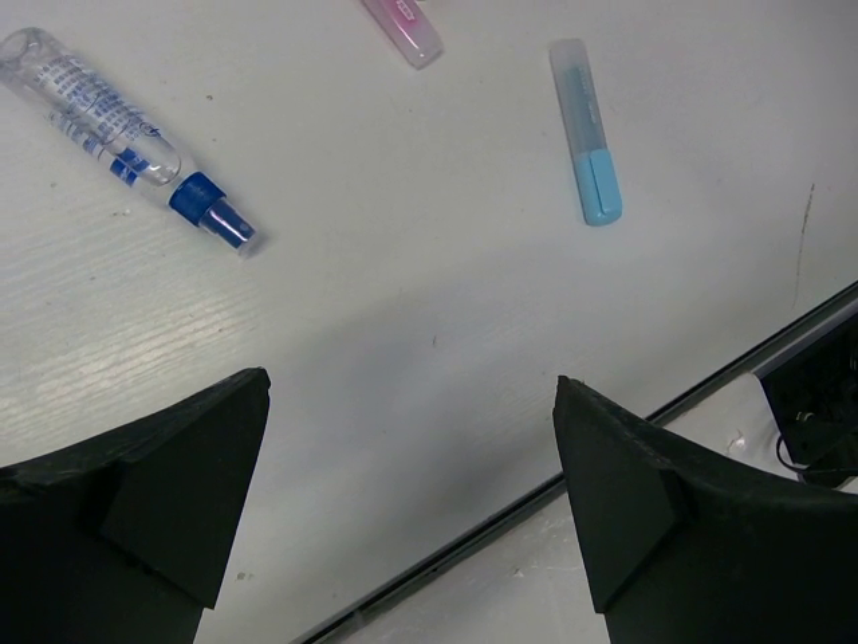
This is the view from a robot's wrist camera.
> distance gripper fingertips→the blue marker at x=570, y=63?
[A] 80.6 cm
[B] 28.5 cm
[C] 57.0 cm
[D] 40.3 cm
B
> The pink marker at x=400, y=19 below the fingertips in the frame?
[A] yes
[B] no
B
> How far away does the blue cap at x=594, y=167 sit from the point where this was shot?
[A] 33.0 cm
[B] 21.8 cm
A
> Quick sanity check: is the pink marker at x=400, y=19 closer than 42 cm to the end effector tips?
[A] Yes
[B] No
A
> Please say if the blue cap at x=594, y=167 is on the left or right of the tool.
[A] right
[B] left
A
